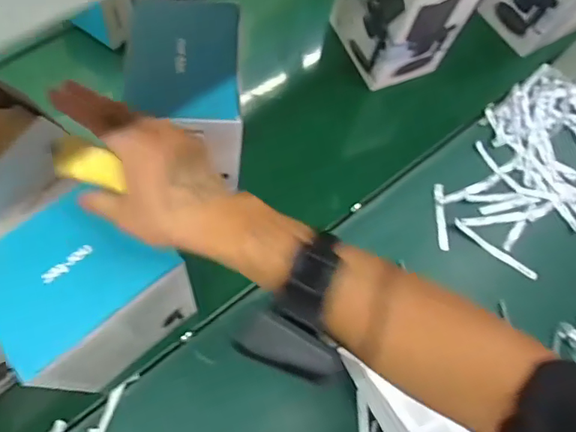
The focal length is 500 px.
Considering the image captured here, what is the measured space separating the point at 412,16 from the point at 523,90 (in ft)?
0.855

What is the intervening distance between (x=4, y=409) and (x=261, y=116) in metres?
0.641

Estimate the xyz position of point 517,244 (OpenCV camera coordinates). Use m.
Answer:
(0.299, 0.035, 0.702)

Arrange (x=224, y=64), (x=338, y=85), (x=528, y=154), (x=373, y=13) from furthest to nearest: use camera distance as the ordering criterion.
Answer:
(x=338, y=85) → (x=528, y=154) → (x=373, y=13) → (x=224, y=64)

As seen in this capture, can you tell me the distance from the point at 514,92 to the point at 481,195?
173 millimetres

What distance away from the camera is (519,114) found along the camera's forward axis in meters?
0.763

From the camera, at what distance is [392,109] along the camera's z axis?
2.796 feet

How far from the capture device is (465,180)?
73.4 centimetres

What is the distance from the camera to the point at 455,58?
0.838 metres

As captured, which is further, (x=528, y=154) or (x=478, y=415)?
(x=528, y=154)

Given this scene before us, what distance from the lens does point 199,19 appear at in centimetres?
49.4

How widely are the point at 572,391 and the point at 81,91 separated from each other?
0.357m

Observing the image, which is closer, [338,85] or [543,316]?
[543,316]

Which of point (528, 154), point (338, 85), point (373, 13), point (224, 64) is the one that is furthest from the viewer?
point (338, 85)

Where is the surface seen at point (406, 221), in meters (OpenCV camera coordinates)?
(0.157, 0.005, 0.700)

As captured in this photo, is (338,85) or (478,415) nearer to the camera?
(478,415)

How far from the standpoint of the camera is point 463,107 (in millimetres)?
876

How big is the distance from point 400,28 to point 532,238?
329 millimetres

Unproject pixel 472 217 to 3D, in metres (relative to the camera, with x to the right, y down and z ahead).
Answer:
(0.247, -0.002, 0.710)

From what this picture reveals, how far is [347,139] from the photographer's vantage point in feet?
2.983

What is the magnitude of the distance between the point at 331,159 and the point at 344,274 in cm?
62.8

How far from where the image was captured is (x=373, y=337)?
0.335 meters

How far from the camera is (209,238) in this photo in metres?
0.327
